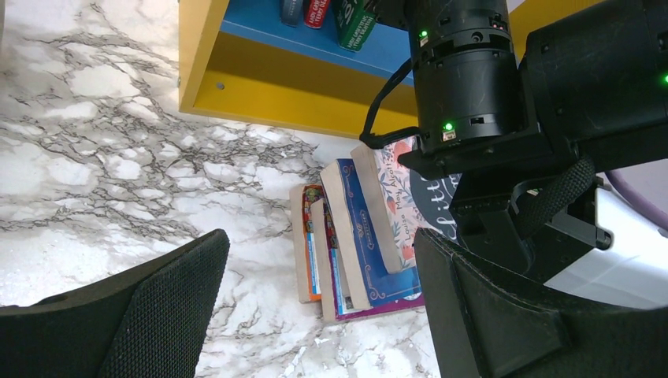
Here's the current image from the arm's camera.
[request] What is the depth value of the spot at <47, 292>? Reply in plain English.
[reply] Judging by eye, the spot at <47, 292> is 26.9 cm from the camera.
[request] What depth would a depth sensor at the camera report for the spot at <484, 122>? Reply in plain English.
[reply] The distance from the camera to the spot at <484, 122> is 16.6 cm.
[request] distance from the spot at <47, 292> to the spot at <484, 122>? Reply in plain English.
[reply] The real-world distance between the spot at <47, 292> and the spot at <484, 122> is approximately 33.9 cm.
